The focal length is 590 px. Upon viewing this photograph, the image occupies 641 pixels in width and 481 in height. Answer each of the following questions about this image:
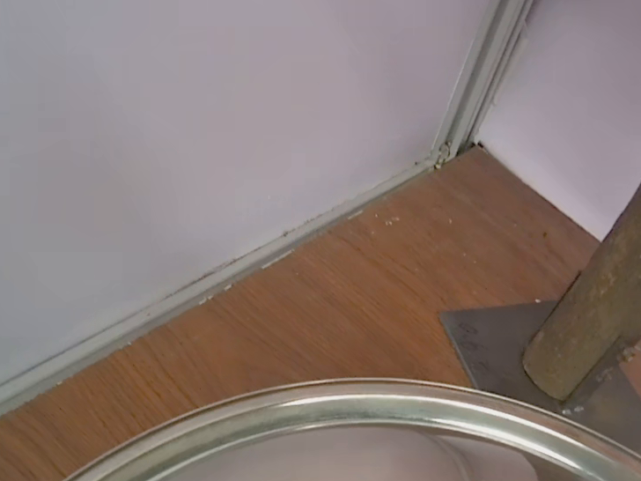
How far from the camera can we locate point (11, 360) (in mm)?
350

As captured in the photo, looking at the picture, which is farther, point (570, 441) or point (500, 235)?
point (500, 235)

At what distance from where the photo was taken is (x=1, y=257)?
0.328 meters

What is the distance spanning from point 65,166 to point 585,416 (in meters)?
0.370

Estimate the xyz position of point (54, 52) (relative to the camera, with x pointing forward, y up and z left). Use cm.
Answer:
(29.5, 7.4, 11.6)

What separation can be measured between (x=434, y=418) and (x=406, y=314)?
246mm

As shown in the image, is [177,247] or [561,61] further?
[561,61]

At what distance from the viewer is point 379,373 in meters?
0.395

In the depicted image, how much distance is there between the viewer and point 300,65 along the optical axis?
0.419m

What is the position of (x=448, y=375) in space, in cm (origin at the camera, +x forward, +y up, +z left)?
(40.8, -9.2, -9.3)

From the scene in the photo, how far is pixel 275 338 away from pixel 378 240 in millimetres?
138

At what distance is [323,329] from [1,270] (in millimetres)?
193

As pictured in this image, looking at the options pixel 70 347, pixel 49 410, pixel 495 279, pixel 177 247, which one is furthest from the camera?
pixel 495 279

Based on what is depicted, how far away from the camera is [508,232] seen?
0.553 metres

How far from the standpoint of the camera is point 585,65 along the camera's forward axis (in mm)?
586

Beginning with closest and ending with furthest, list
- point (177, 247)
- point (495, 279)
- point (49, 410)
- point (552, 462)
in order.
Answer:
point (552, 462) < point (49, 410) < point (177, 247) < point (495, 279)

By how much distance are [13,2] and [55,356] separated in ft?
0.595

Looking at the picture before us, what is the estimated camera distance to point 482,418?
0.195 m

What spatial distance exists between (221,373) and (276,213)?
0.468 feet

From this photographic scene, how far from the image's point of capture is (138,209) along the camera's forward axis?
0.380m

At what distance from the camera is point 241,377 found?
14.65 inches

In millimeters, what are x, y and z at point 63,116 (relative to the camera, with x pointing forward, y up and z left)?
(314, 52, 122)

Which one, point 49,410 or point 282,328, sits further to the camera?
point 282,328
